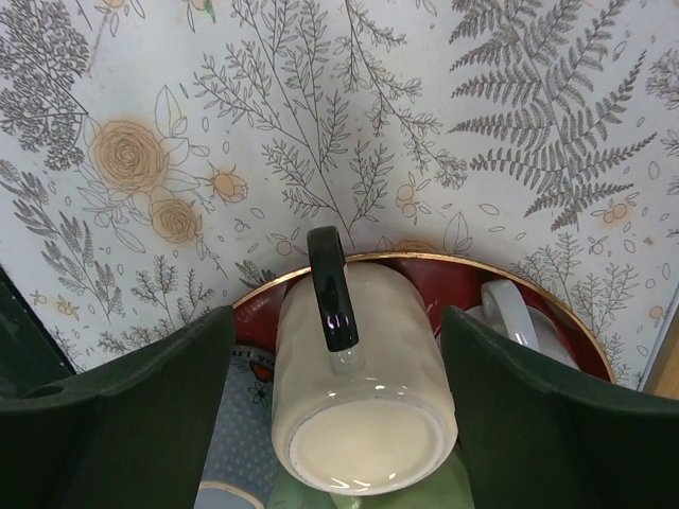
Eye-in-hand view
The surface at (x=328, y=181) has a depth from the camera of 9 inches.
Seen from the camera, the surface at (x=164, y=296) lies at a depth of 10 inches.
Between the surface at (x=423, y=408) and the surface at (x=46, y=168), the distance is 9 inches.
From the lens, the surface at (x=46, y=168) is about 9 inches away.
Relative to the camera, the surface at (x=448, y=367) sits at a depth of 5 inches.
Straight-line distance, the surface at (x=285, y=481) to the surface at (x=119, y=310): 6 inches.
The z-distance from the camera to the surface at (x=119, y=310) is 10 inches.
